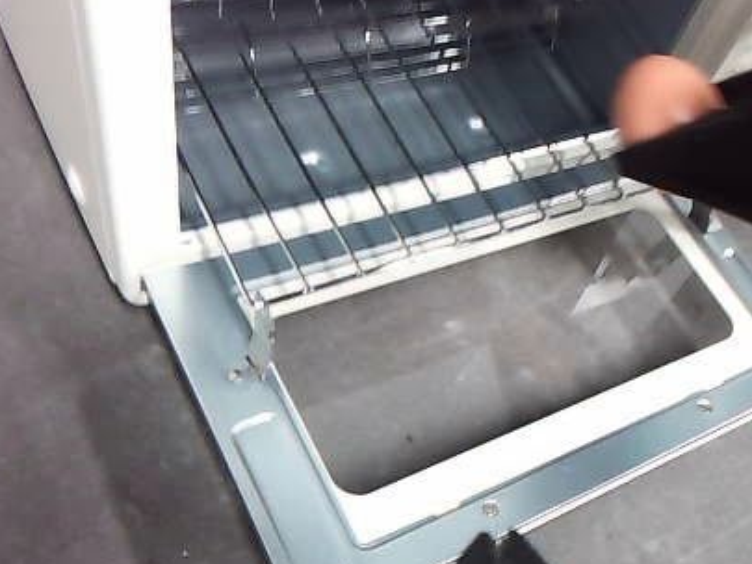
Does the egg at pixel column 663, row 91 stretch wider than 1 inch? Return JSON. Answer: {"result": true}
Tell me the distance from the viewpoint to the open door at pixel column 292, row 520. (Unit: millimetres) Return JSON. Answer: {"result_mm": 320}
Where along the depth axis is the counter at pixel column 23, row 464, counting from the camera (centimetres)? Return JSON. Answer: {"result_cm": 33.5}
